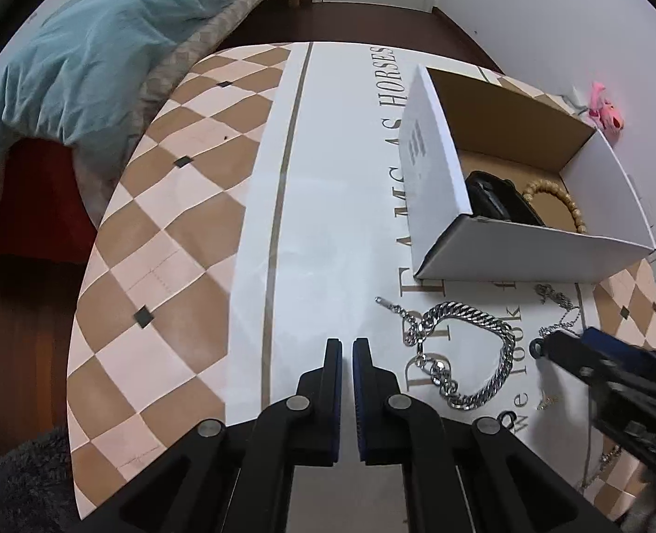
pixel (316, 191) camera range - 18.3 cm
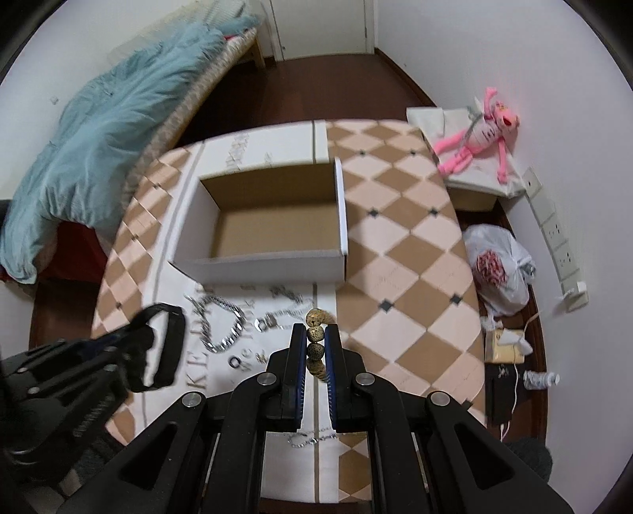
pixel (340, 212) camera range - 21.8 cm
